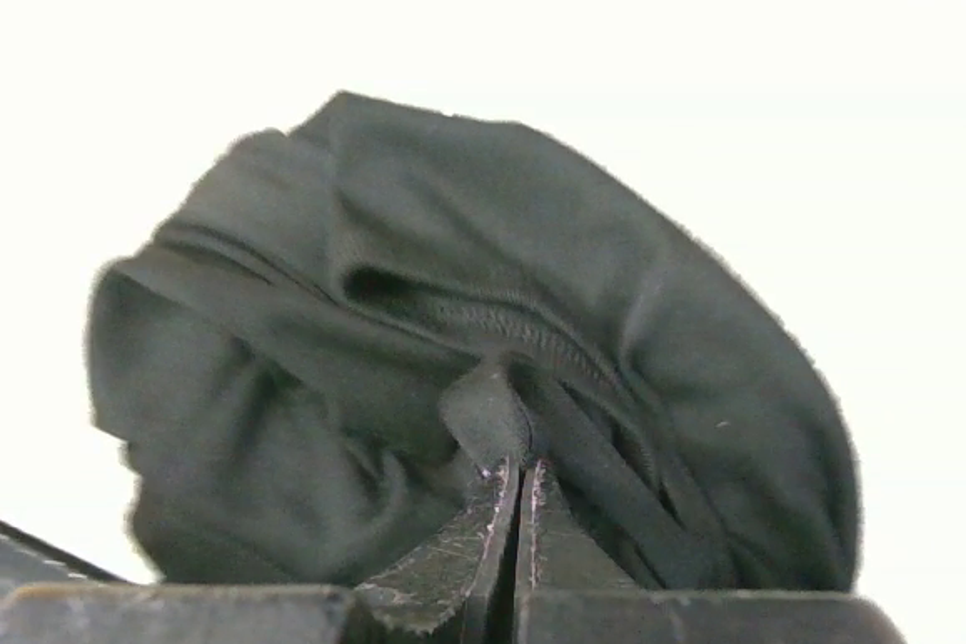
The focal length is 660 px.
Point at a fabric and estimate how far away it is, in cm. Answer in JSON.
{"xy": [397, 299], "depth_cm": 20.2}
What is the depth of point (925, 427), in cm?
20.0
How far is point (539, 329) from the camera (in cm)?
20.3
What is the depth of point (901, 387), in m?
0.201
